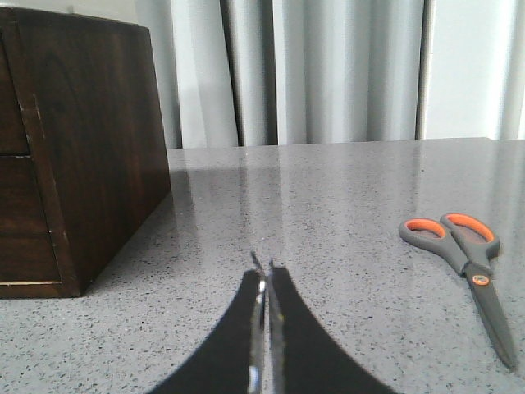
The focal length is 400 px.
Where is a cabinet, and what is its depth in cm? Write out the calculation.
Pixel: (82, 148)
Opposite edges: (85, 16), (85, 291)
Size in the image = 291 - 16 = 275 px
True size ≈ 22.0 cm
Distance from the camera = focal length · true size / size in the image = 400 · 22.0 / 275 = 32.0 cm
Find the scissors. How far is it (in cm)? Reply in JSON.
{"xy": [463, 263], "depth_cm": 31.2}
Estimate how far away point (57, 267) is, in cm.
30.3
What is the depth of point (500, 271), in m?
0.315
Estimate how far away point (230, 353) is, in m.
0.073
